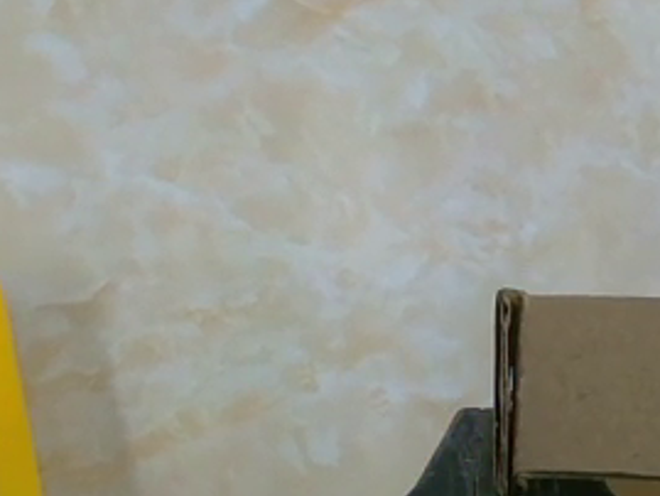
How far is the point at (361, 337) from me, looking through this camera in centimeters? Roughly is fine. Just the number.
39

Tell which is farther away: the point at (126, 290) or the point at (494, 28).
point at (494, 28)

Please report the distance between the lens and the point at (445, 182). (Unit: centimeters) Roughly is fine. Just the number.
44

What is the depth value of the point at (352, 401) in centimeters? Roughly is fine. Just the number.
38

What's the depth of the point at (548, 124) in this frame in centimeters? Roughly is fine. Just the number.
47

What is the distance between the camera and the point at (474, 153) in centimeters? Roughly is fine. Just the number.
45

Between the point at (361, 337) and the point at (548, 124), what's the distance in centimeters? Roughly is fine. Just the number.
15

